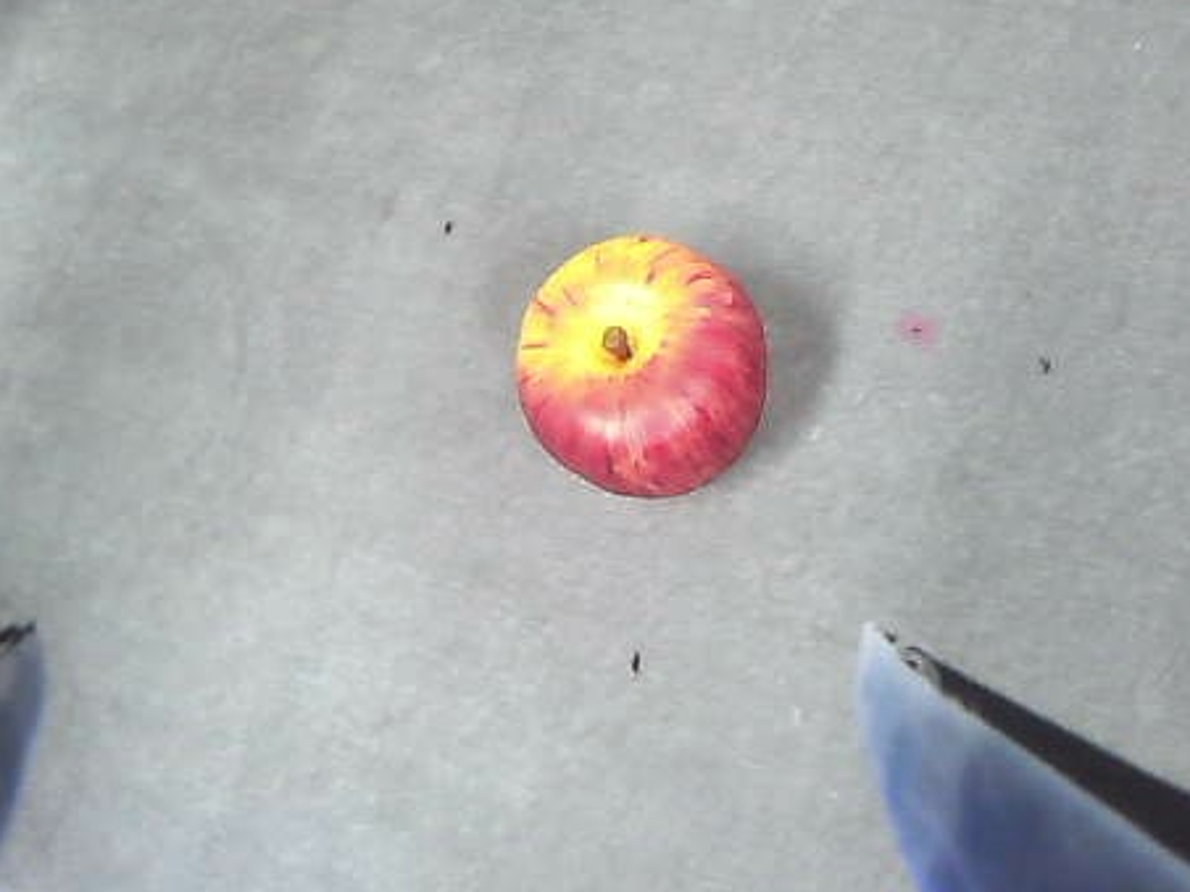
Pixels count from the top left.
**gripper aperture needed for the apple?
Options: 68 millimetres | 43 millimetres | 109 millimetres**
68 millimetres

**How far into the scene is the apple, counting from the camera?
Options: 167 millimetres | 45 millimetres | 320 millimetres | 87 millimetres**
320 millimetres

